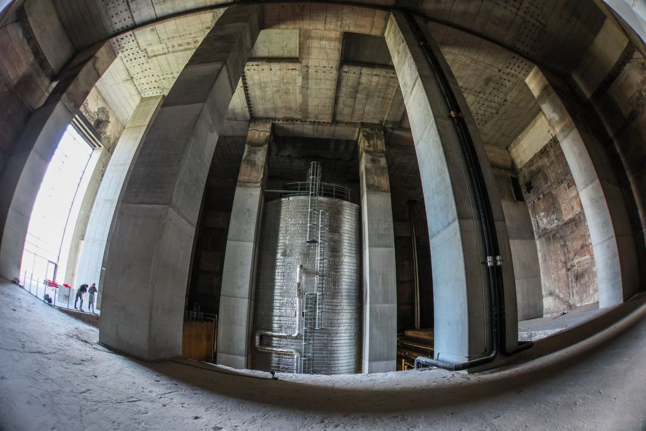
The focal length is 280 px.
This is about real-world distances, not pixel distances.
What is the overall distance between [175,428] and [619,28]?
12091 mm

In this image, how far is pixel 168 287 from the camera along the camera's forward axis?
14.5ft

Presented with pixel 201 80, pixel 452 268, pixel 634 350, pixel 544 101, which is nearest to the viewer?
pixel 634 350

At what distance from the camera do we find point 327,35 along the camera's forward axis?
9289 mm

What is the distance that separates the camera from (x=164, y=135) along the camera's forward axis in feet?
17.2

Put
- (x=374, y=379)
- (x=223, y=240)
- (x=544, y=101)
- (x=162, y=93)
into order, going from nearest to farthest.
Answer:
(x=374, y=379)
(x=544, y=101)
(x=162, y=93)
(x=223, y=240)

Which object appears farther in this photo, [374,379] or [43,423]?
[374,379]

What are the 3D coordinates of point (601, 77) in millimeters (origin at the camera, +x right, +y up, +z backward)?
(8516, 4205, -8625)

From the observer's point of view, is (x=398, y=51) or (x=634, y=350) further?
(x=398, y=51)

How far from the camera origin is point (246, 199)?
38.3 feet

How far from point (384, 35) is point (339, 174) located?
8.76 metres

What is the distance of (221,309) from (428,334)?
29.9 ft

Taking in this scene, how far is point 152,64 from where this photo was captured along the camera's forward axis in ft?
32.4

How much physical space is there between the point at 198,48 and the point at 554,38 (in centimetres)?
1029

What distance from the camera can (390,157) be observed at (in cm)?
1513

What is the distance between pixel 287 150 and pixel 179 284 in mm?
11171

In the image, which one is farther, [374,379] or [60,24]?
[60,24]

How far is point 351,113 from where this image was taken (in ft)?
40.8

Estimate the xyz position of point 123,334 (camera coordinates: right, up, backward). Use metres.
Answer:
(-2.82, -1.68, -3.98)

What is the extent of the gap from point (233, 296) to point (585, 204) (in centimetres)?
1159

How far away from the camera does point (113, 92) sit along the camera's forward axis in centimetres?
1092

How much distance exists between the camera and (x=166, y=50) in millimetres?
9477

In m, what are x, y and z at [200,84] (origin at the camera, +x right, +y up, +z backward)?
(-2.59, 2.77, -5.96)
